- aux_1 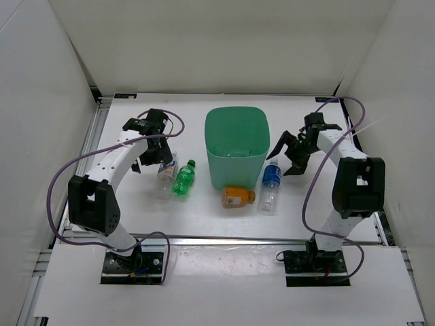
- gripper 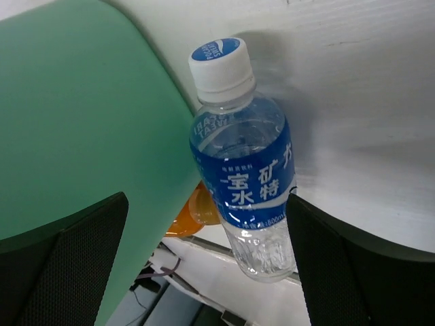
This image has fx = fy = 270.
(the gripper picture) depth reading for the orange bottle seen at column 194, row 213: 277 mm
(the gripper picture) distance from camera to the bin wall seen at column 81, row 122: 151 mm
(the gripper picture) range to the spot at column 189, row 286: 830 mm
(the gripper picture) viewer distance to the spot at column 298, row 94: 154 mm
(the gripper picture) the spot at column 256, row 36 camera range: 142 mm
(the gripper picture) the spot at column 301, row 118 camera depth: 166 mm
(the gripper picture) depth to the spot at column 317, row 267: 99 mm
